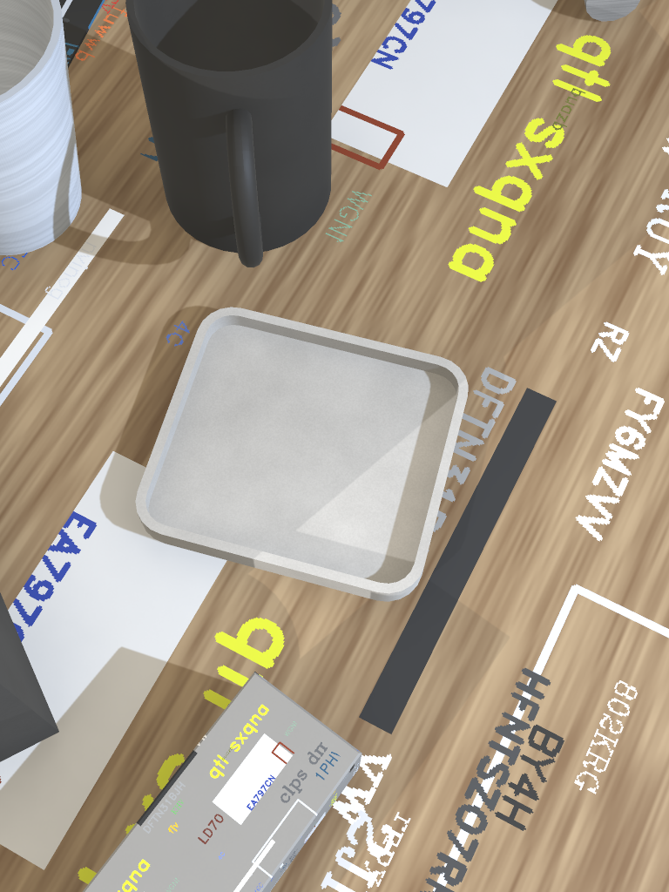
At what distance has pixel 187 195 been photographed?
1.586 feet

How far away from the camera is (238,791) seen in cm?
38.0

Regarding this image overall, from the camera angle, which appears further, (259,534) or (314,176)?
(314,176)

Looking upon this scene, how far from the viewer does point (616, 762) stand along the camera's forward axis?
1.381 ft

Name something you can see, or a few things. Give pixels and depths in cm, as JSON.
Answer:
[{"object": "tray", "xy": [305, 453], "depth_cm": 46.8}]

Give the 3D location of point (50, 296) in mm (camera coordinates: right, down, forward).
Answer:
(-126, -66, 501)

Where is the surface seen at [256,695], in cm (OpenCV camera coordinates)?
(-2.7, 8.7, 39.3)

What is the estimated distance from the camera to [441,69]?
1.818 feet

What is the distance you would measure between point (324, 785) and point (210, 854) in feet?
0.142

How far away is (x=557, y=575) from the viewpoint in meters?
0.450

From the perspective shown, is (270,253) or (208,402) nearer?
(208,402)

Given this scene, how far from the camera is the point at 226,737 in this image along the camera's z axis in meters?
0.387

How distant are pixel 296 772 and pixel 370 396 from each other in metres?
0.165

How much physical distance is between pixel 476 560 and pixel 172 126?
0.685ft

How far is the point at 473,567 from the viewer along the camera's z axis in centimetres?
45.1

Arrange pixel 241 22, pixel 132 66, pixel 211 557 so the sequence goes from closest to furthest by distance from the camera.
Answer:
pixel 211 557, pixel 241 22, pixel 132 66

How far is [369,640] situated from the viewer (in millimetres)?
439

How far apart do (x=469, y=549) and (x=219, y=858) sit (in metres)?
0.155
